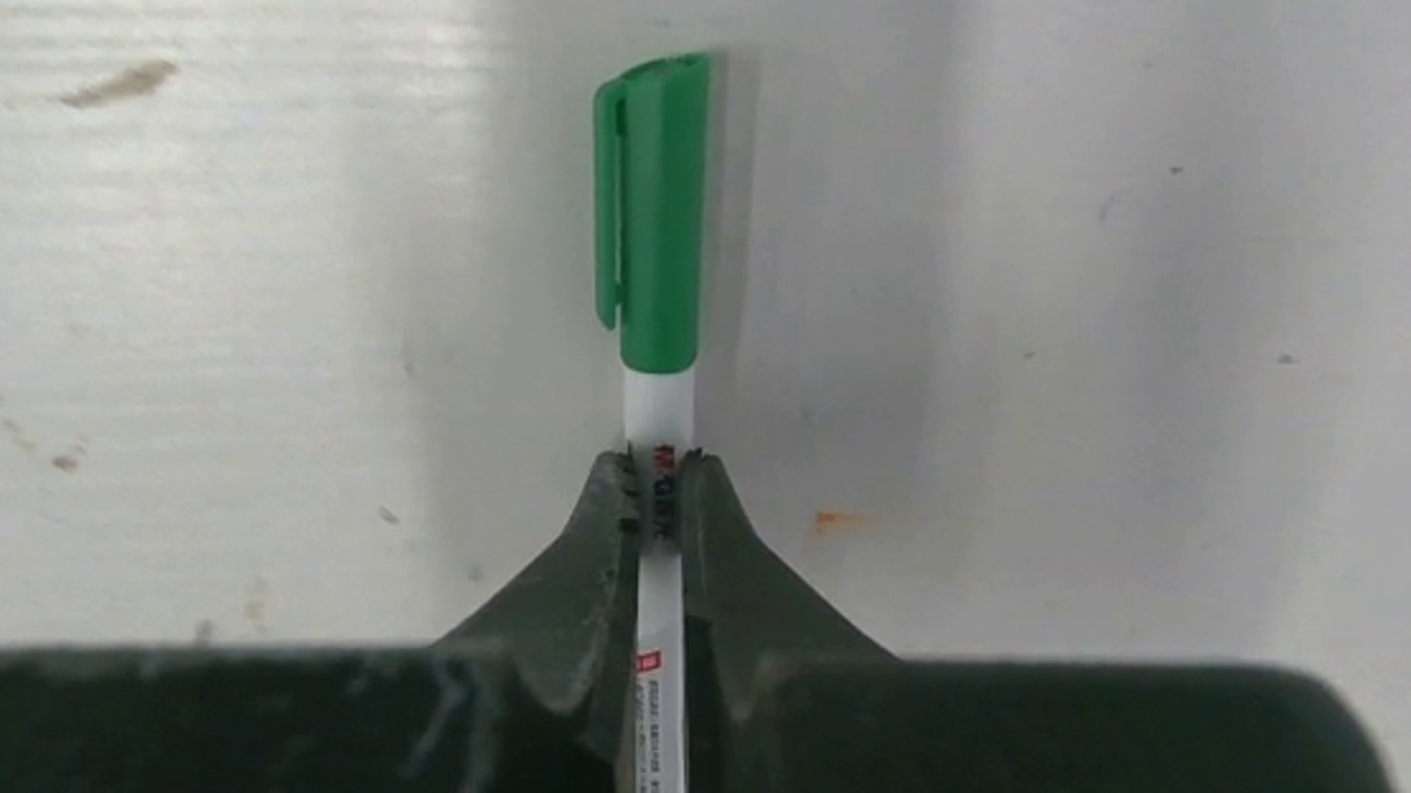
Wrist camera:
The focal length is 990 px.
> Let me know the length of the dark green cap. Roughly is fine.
40 mm
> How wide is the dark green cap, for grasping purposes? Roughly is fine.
13 mm
